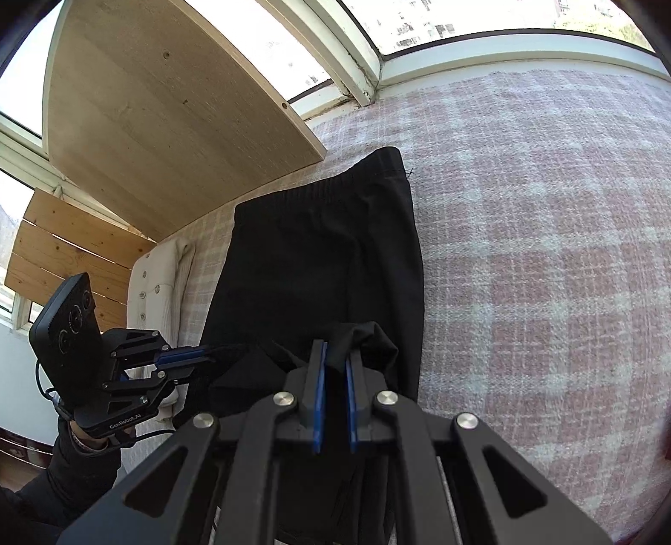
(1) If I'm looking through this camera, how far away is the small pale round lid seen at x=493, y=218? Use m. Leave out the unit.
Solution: No small pale round lid in view
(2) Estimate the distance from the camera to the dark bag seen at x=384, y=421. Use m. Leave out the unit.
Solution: Not found
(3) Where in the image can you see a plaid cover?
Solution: x=547, y=250
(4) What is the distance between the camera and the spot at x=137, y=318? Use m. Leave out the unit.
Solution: 0.355
